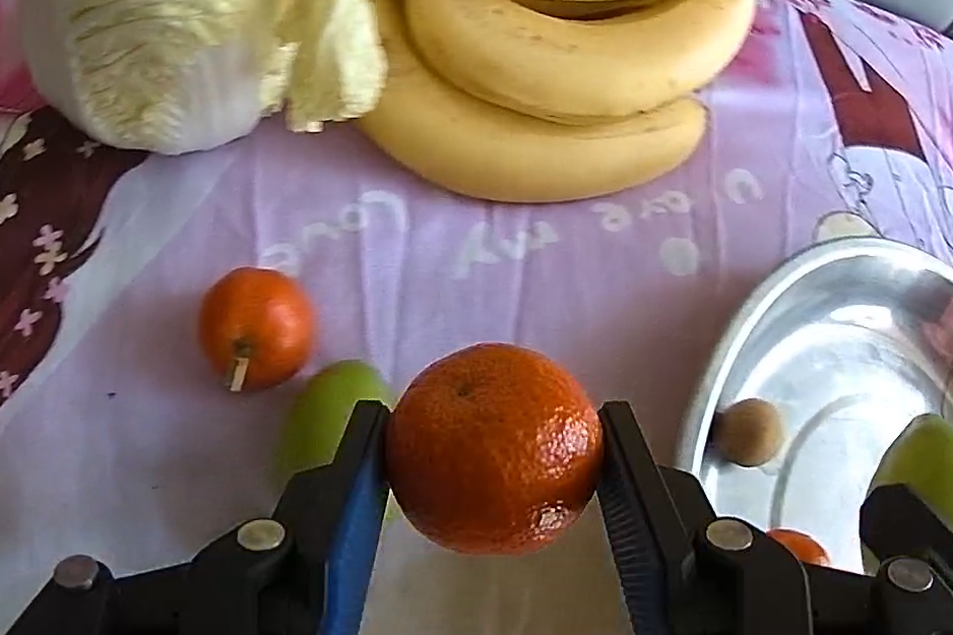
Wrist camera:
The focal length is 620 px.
If the brown longan were perfectly sharp in this shot, would any blur on the large orange tangerine at x=496, y=448 come from it being in front of the focus or behind the focus?
in front of the focus
Which way should a wrist camera swing, left or right, to re-center its view from the large orange tangerine at x=496, y=448 to the brown longan?
right
If the large orange tangerine at x=496, y=448 and the brown longan swapped places, which one would move leftward in the picture, the brown longan or the large orange tangerine at x=496, y=448?
the brown longan
Someone facing the camera is told to glance toward the steel bowl at x=836, y=289. With 12 o'clock straight ahead, should they glance nearer 3 o'clock or 9 o'clock?
9 o'clock
Moving straight from the camera at a steady speed, which of the brown longan or the large orange tangerine at x=496, y=448 would be reached sooner?
the large orange tangerine
